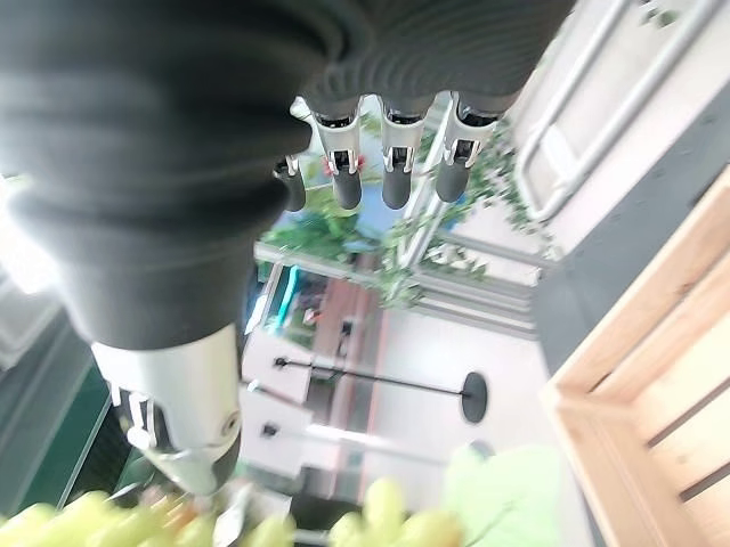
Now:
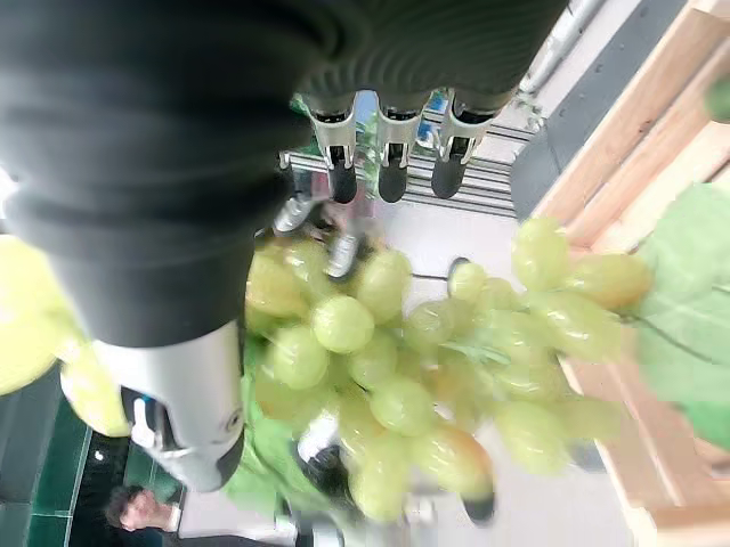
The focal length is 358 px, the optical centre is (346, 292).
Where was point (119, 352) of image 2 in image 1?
on the gripper
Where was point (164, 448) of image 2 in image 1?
on the gripper
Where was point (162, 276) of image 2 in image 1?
on the gripper
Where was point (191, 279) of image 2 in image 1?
on the gripper
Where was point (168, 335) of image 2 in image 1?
on the gripper
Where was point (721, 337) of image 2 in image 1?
out of view
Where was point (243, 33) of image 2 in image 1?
on the gripper
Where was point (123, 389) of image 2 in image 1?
on the gripper
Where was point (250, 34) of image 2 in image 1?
on the gripper
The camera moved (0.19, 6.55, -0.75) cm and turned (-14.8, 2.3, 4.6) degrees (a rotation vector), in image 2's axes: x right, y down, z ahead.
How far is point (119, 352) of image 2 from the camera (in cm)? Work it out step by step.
Match in image 1: it moves with the camera, so can't triangulate
Depth ≈ 7.0 cm
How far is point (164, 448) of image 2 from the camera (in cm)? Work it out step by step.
Match in image 1: it moves with the camera, so can't triangulate
Depth ≈ 8.1 cm
